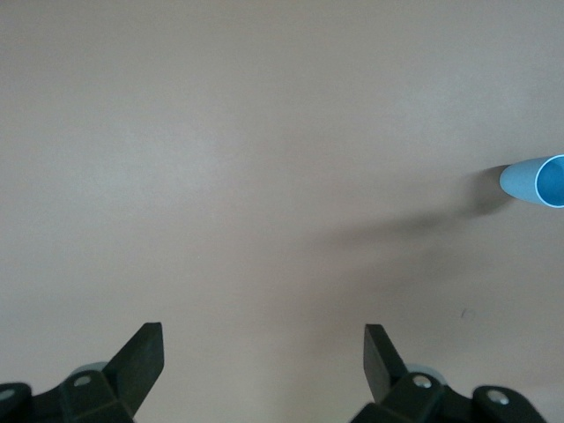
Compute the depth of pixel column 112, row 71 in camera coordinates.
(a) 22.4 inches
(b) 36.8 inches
(a) 22.4 inches
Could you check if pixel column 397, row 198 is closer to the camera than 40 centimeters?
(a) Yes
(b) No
(b) No
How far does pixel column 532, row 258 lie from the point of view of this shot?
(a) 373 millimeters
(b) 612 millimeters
(b) 612 millimeters
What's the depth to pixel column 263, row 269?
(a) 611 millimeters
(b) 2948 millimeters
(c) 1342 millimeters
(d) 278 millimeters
(a) 611 millimeters
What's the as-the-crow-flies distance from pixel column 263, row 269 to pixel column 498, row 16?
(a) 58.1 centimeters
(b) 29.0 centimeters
(a) 58.1 centimeters
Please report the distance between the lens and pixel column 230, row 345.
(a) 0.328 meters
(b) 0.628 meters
(b) 0.628 meters
